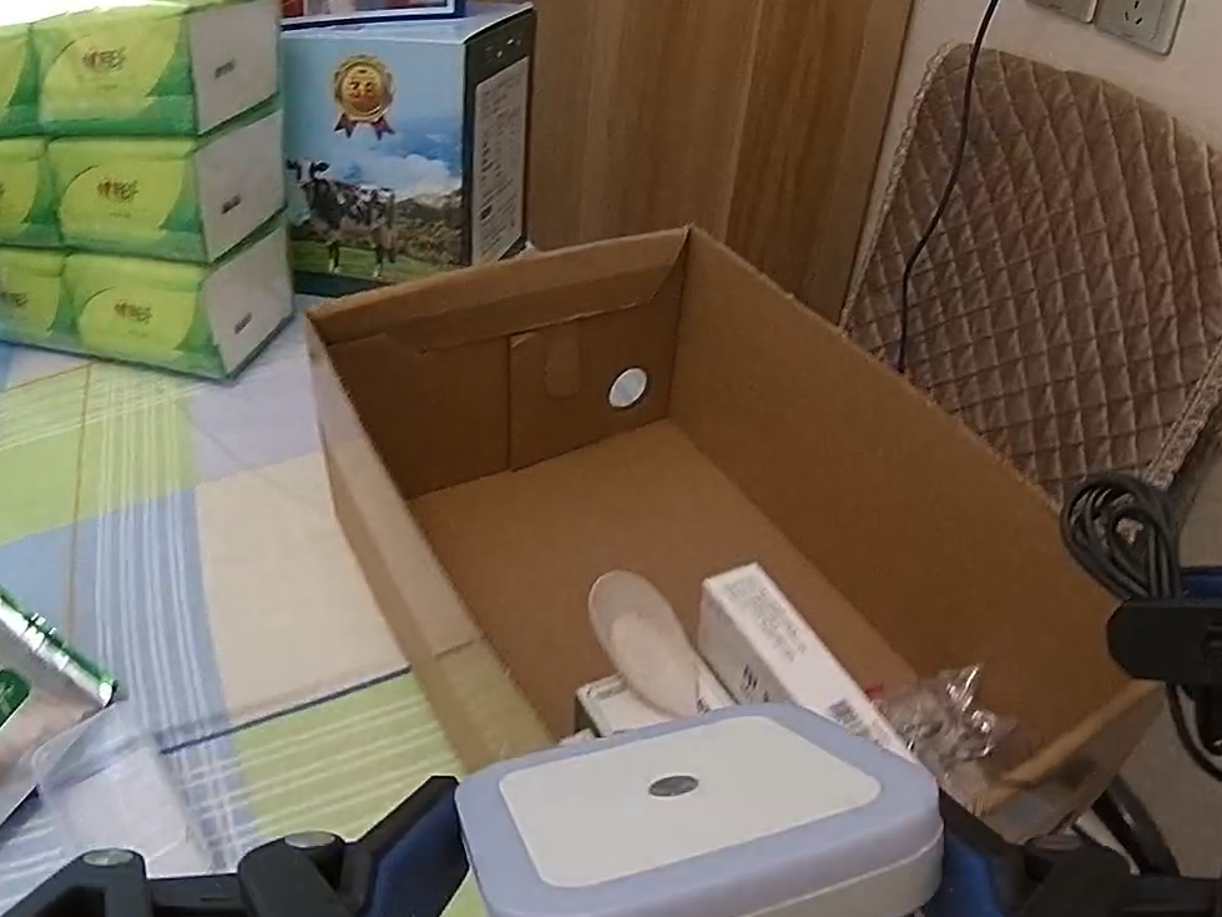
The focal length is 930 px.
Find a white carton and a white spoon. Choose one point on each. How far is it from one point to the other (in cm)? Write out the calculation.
White carton: pixel (756, 641), depth ≈ 35.0 cm
White spoon: pixel (639, 630), depth ≈ 38.1 cm
Difference across the image ≈ 4.6 cm
Depth difference = 38.1 - 35.0 = 3.1 cm
Straight-line distance = √(difference across the image² + depth difference²) = √(4.6² + 3.1²) = 5.5 cm
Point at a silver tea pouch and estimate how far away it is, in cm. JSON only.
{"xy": [1, 693], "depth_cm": 32.4}
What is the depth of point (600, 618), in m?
0.376
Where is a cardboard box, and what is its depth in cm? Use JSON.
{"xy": [493, 478], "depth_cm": 50.5}
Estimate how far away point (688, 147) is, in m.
0.830
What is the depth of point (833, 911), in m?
0.108
